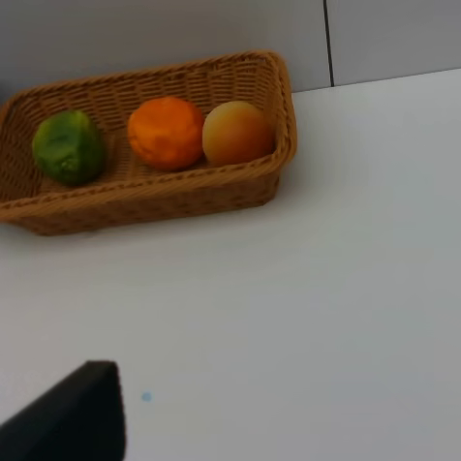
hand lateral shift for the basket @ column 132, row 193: 6 inches to the left
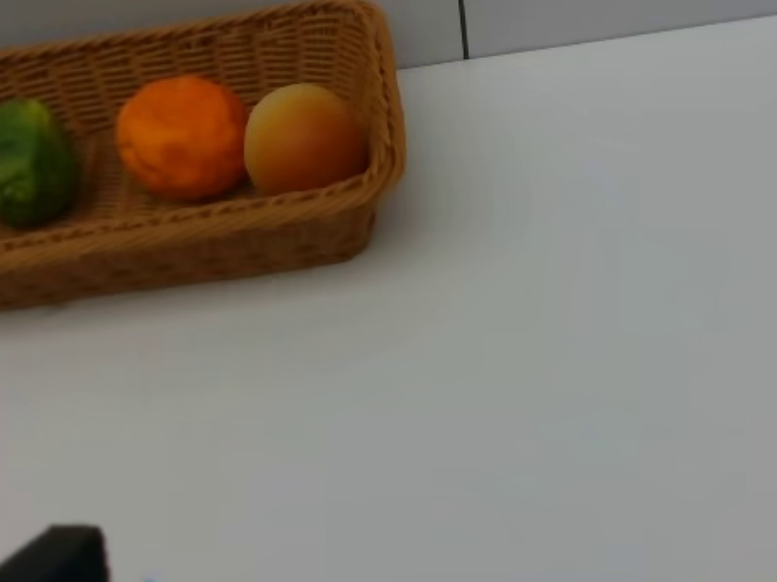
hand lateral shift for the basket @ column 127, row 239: 6 inches to the left
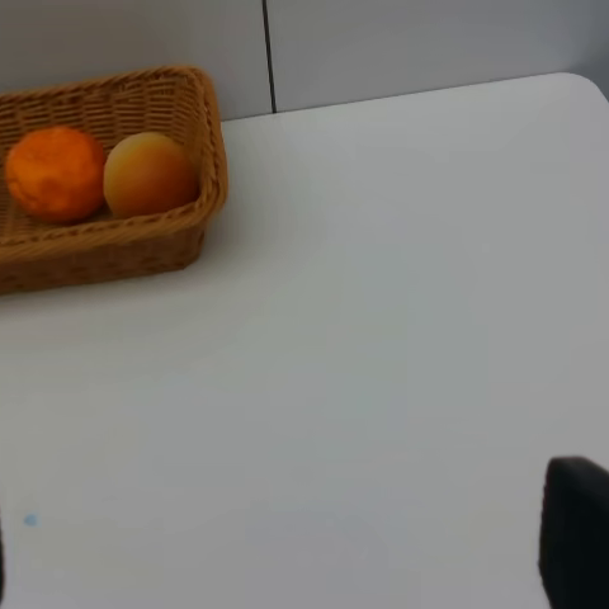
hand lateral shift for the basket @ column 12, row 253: 6 inches to the left
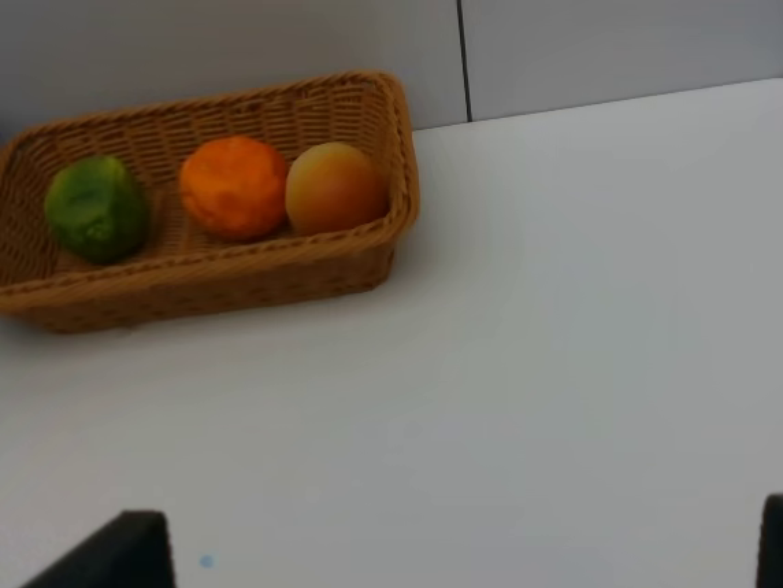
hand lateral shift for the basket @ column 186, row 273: 6 inches to the left
